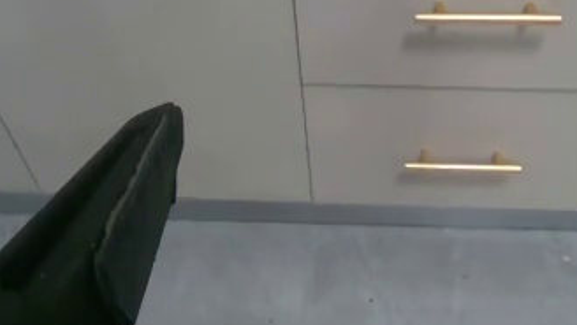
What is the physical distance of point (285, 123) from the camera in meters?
0.77

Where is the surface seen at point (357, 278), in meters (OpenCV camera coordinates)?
(0.099, 0.161, 0.809)

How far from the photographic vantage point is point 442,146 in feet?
2.51

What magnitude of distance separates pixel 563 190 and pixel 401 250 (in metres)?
0.26

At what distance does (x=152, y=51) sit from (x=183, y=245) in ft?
1.01

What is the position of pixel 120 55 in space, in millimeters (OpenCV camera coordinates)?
(-200, -132, 719)

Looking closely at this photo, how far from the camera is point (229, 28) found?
670 millimetres

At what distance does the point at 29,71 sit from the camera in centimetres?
75.7

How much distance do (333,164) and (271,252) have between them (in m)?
0.16

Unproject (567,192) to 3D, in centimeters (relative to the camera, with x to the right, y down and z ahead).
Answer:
(41.4, 4.5, 81.1)

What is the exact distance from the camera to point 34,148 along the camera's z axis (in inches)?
34.09

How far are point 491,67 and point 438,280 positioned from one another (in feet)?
1.02

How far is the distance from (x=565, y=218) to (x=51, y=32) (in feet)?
2.47

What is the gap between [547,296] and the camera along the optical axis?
2.479ft

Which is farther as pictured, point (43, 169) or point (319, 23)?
point (43, 169)

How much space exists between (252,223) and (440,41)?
0.41 metres

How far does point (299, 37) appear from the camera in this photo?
2.179ft

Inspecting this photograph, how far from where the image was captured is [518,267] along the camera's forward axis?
2.591 ft

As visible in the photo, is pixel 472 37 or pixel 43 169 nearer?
pixel 472 37

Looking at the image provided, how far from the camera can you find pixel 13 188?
37.24 inches
